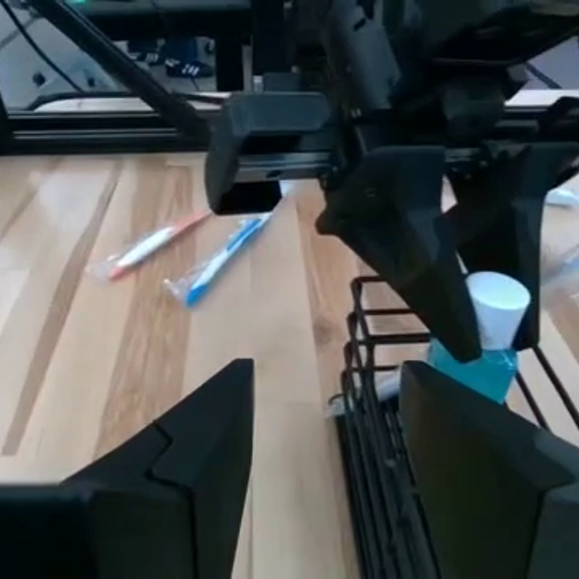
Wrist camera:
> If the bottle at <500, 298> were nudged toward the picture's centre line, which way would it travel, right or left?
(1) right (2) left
2
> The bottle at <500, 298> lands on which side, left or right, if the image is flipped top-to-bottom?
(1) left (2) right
2
